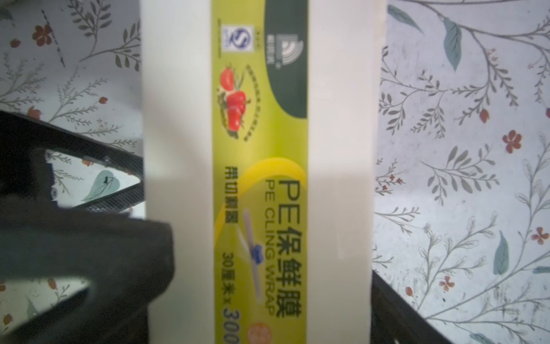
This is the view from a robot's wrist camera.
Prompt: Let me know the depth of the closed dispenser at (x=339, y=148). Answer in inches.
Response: 2.6 inches

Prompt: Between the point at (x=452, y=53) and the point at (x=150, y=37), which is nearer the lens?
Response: The point at (x=150, y=37)

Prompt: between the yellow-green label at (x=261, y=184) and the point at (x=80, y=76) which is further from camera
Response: The point at (x=80, y=76)

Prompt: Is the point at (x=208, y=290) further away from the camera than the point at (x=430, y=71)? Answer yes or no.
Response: No

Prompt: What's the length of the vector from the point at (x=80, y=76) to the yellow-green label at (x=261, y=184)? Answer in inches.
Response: 7.7 inches

